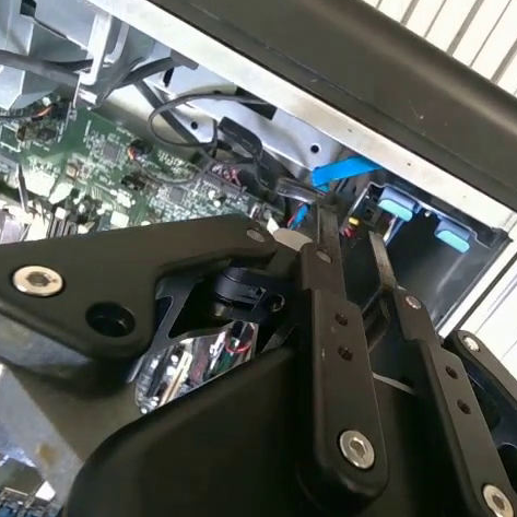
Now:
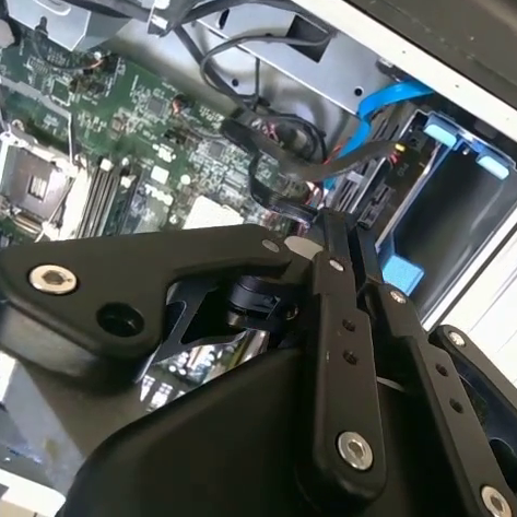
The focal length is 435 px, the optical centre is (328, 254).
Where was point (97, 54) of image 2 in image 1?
[46, 99]
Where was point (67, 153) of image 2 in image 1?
[19, 201]
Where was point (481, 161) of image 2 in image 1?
[440, 235]
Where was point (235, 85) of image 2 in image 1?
[194, 128]
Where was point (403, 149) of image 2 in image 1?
[357, 223]
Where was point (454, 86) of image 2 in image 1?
[405, 164]
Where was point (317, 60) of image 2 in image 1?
[270, 118]
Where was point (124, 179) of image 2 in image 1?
[80, 227]
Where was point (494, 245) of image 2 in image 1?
[457, 318]
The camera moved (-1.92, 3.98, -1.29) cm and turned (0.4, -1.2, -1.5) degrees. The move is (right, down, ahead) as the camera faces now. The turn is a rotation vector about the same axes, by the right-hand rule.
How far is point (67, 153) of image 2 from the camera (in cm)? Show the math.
In image 1: (19, 201)
Lens distortion: small
Without the rotation = (19, 201) rotated by (-0.4, 1.2, 1.5) degrees = (34, 197)
Shift in y = 197 - 153 = 44 px
Pixels from centre = 197 - 254 = -57 px
Depth = (focal length × move down - pixels from centre × move ahead) / shift = (435 × 3.98 - (-57) × (-1.29)) / 44 = (1731.3 - 73.53) / 44 = 1657.77 / 44 = 37.7 cm
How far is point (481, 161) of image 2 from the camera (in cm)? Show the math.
In image 1: (440, 235)
Lens distortion: small
Without the rotation = (440, 235) rotated by (-0.4, 1.2, 1.5) degrees = (450, 241)
Shift in y = 241 - 161 = 80 px
Pixels from centre = 241 - 254 = -13 px
Depth = (focal length × move down - pixels from centre × move ahead) / shift = (435 × 3.98 - (-13) × (-1.29)) / 80 = (1731.3 - 16.77) / 80 = 1714.53 / 80 = 21.4 cm
